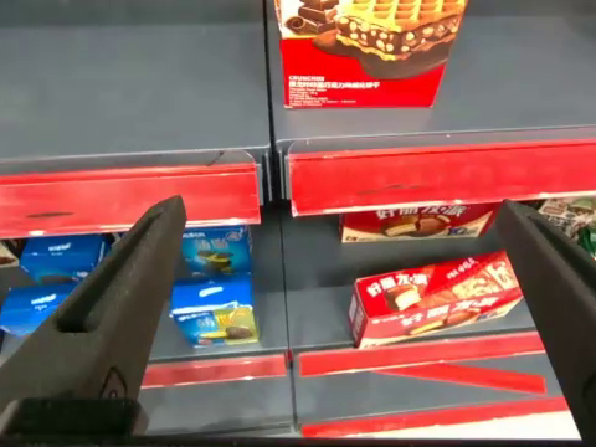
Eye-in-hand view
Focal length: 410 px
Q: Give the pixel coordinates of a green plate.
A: not in view
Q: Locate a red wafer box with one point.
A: column 368, row 50
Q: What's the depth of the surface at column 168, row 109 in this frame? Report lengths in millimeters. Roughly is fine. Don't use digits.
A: one hundred ninety-one millimetres
